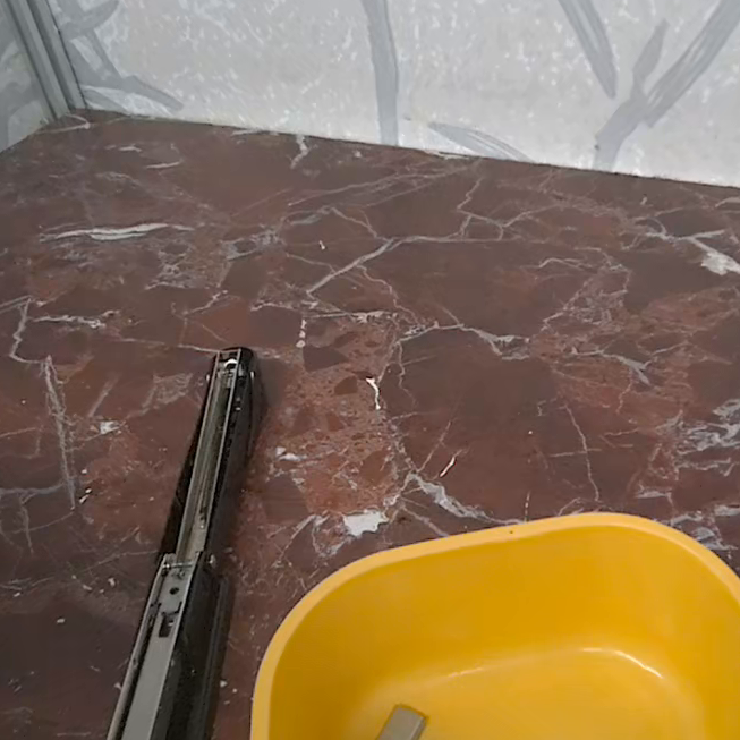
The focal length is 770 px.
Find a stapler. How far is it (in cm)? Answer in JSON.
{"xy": [167, 669], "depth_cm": 29.3}
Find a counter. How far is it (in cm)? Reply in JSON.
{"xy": [690, 386], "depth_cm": 42.6}
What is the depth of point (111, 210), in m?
0.630
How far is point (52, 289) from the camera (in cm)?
55.3
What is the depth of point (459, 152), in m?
0.698
